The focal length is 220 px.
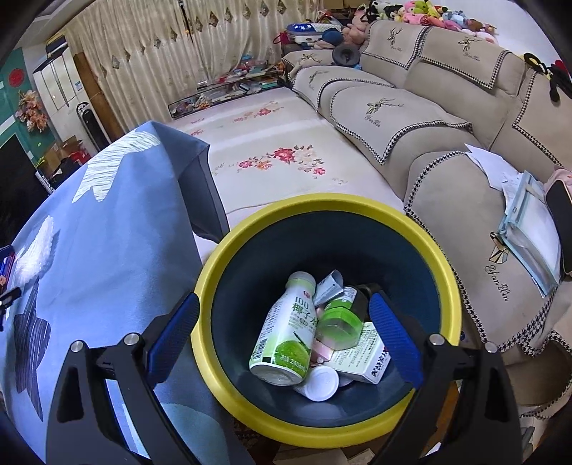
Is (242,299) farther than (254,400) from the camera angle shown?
Yes

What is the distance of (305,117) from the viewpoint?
4.485 ft

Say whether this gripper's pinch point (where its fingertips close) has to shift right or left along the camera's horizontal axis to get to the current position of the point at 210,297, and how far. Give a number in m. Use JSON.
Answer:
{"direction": "left", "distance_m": 0.067}

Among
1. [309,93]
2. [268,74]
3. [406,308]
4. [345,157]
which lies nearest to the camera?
[406,308]

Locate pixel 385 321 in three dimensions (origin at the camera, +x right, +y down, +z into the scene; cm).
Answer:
(4.8, 4.1, 9.0)

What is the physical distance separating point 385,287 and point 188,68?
285.1cm

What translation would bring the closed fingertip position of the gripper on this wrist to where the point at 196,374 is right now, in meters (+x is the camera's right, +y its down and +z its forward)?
(-0.067, 0.069, 0.003)

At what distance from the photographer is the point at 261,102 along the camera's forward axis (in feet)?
5.56

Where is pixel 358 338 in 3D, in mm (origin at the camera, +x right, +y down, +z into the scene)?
(89, 124, 229)

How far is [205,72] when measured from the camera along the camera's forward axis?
6.408 feet

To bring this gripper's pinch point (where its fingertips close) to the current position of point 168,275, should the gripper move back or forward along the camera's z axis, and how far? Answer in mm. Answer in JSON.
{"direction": "forward", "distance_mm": 38}

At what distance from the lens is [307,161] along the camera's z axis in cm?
104.0

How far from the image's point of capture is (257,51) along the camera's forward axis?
189.0cm

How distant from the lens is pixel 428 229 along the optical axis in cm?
59.6

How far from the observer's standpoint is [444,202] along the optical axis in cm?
51.7

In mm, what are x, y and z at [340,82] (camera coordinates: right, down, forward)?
(337, -907, 1062)

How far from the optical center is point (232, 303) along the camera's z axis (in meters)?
0.22

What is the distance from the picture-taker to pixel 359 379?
19.9cm

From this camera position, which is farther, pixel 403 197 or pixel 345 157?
pixel 345 157

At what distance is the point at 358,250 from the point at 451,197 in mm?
489

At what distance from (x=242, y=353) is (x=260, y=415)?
90mm

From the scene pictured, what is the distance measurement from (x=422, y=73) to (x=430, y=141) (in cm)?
75.3

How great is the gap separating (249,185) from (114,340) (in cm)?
93.2

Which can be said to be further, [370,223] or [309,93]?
[309,93]

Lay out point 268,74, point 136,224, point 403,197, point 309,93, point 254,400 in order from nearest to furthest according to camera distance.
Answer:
point 254,400 → point 136,224 → point 403,197 → point 309,93 → point 268,74

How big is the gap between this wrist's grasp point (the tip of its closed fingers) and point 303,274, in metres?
0.15

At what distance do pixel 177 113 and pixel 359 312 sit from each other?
256.8 cm
